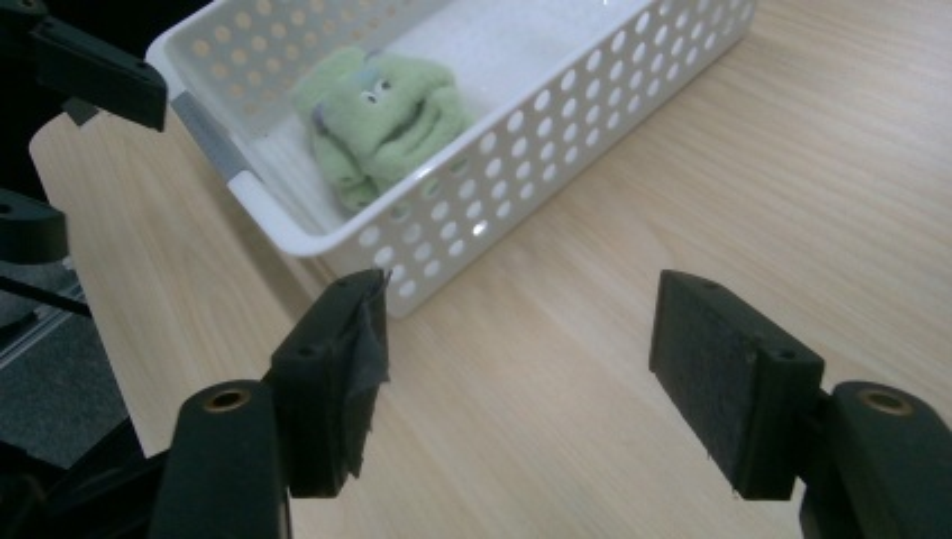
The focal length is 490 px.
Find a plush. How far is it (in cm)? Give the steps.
Pixel: (378, 102)
Endpoints: (315, 154), (436, 65)
Size in pixels = sqrt((436 - 315)**2 + (154 - 65)**2) = 150 px
Actual size ~ 8.3 cm
Distance from the camera = focal length * actual size / size in pixels = 490 * 8.3 / 150 = 27.1 cm
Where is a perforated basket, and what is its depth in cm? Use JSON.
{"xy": [566, 66], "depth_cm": 19.2}
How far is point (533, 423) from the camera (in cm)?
20.5
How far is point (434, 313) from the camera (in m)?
0.242
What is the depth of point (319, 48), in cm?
33.2
